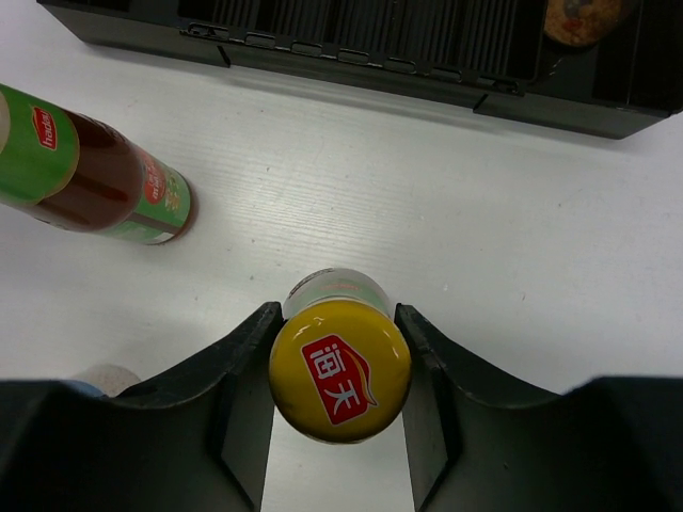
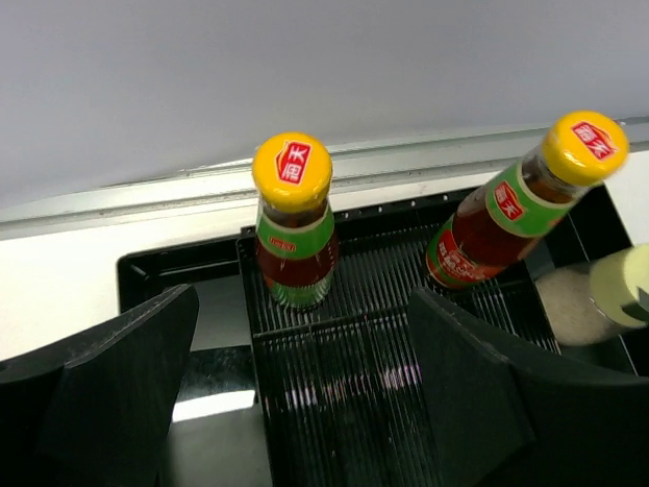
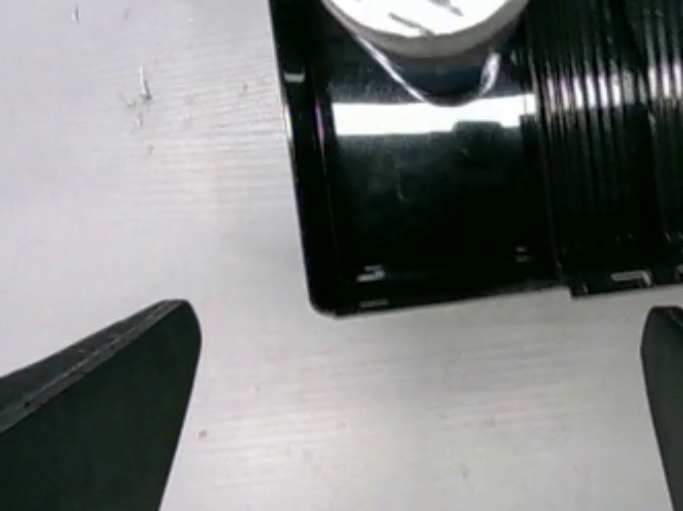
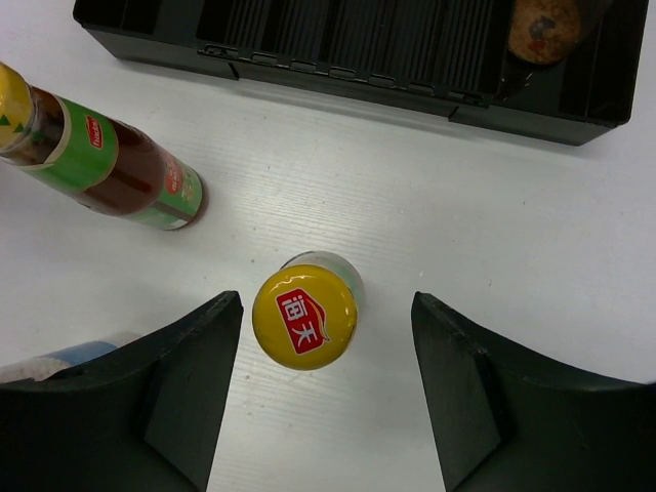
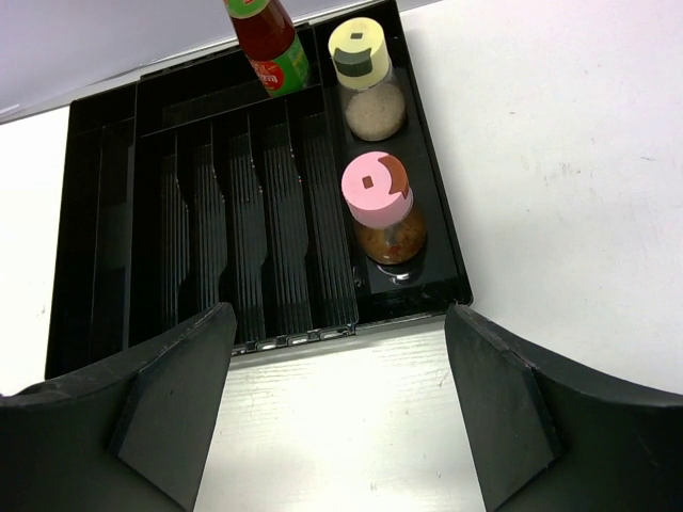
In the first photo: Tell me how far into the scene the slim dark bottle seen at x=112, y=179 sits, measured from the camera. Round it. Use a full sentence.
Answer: The range from the camera to the slim dark bottle seen at x=112, y=179 is 18 cm.
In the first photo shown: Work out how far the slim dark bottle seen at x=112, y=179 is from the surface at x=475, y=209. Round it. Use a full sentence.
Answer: The distance of the slim dark bottle seen at x=112, y=179 from the surface at x=475, y=209 is about 22 cm.
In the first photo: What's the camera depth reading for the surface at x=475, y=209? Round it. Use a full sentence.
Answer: The distance from the camera to the surface at x=475, y=209 is 29 cm.
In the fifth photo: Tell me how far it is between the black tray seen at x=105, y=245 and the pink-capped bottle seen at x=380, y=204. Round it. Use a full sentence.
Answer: distance from the black tray seen at x=105, y=245 to the pink-capped bottle seen at x=380, y=204 is roughly 34 cm
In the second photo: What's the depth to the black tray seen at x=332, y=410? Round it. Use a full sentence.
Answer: The camera sees the black tray seen at x=332, y=410 at a depth of 30 cm.
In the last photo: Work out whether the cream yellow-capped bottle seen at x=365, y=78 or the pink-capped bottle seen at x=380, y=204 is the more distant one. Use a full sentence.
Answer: Of the cream yellow-capped bottle seen at x=365, y=78 and the pink-capped bottle seen at x=380, y=204, the more remote from the camera is the cream yellow-capped bottle.
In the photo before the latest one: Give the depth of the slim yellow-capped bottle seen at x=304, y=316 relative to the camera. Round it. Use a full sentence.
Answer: The image puts the slim yellow-capped bottle seen at x=304, y=316 at a depth of 12 cm.
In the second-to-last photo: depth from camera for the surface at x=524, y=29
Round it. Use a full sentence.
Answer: The camera sees the surface at x=524, y=29 at a depth of 31 cm.
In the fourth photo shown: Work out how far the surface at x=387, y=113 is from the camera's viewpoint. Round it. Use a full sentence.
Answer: Along the camera's viewing axis, the surface at x=387, y=113 is 32 cm out.
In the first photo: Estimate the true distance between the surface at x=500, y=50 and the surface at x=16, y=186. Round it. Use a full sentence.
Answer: Measured in 3D, the distance from the surface at x=500, y=50 to the surface at x=16, y=186 is 29 cm.
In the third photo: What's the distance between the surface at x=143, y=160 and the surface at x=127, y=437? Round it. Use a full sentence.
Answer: The vector from the surface at x=143, y=160 to the surface at x=127, y=437 has a length of 24 cm.
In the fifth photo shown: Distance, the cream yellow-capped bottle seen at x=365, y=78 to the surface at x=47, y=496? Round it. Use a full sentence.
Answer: The real-world distance between the cream yellow-capped bottle seen at x=365, y=78 and the surface at x=47, y=496 is approximately 35 cm.
